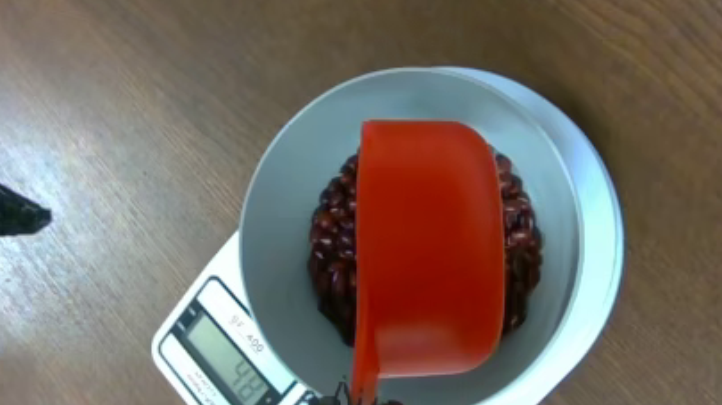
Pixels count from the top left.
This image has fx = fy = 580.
The physical length of the scoop @ (428, 216) comes to roughly 2.2 inches.
The scoop @ (428, 216) is roughly 1.2 inches across.
Between the scoop @ (428, 216) and the bowl @ (403, 93), the lens is nearest to the scoop.
